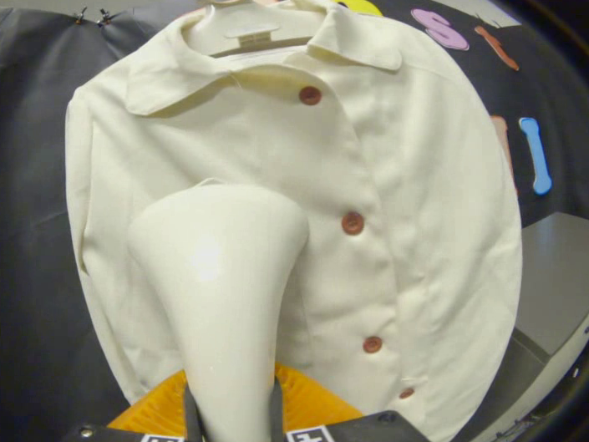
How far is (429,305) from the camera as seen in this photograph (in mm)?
178

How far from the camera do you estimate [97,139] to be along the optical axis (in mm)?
168

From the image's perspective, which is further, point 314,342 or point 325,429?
point 314,342

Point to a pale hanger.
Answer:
[249,29]

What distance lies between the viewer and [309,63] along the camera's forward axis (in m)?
0.168

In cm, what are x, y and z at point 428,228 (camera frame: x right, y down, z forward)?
(10.0, 0.4, 18.1)

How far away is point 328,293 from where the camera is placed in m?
0.173

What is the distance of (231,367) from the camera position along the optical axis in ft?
0.298

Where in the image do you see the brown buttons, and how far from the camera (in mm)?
[352,223], 178 mm

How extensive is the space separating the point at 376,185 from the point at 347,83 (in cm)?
8.9

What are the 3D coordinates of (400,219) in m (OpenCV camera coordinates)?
(0.076, -0.003, 0.180)

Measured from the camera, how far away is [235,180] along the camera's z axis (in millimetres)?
170

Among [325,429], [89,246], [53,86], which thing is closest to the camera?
[325,429]

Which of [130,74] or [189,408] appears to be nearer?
[189,408]

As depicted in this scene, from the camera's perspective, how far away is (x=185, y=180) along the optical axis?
0.171m

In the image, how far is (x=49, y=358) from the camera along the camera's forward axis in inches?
8.62

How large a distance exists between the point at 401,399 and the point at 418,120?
0.267 metres

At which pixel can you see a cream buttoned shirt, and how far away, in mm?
(412, 210), 181 mm

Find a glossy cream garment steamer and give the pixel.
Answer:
(220, 286)

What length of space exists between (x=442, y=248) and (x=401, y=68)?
0.554 ft

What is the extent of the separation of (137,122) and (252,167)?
0.100 meters
